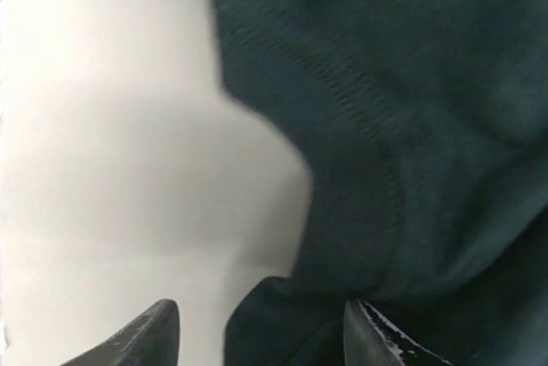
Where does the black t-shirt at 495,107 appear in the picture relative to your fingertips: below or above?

above

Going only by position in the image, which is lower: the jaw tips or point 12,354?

point 12,354

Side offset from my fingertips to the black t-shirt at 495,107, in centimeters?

right by 5.7

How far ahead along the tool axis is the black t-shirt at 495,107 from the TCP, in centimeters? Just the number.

2.7

